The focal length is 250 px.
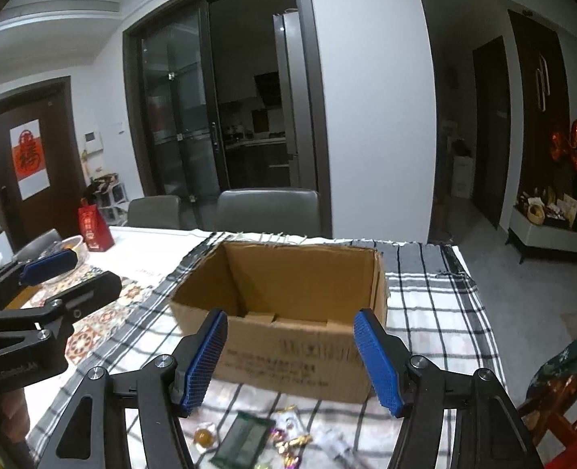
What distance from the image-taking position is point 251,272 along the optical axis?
38.4 centimetres

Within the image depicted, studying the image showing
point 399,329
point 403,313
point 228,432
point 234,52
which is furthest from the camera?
point 234,52

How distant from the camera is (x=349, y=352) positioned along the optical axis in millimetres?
204

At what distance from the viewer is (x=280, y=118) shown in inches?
139.02

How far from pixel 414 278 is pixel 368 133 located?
3.165 ft

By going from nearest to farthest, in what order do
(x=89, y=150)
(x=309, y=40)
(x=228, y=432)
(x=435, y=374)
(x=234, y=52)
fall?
(x=435, y=374) < (x=228, y=432) < (x=309, y=40) < (x=89, y=150) < (x=234, y=52)

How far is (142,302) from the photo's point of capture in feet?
1.607

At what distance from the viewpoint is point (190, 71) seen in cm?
139.6

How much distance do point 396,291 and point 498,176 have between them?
266.4 centimetres

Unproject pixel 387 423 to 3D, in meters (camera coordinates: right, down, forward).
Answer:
(0.122, 0.230, 0.223)

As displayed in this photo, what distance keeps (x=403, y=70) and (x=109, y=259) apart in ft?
5.056

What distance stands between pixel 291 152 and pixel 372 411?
63.34 inches

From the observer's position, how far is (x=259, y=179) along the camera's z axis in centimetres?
364.8

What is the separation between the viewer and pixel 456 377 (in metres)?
0.065

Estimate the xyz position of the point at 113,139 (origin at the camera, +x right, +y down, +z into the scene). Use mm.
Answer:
(-1593, -883, 1738)

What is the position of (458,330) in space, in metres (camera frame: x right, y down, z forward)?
(0.288, 0.159, 0.327)

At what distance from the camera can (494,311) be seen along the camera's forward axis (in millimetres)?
1114

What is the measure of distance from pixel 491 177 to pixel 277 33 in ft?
8.660

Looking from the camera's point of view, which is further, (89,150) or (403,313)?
(89,150)

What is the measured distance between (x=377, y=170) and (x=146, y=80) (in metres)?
1.898

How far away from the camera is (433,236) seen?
5.197ft

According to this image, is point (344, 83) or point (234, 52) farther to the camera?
point (234, 52)

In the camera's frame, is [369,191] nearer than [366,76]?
No
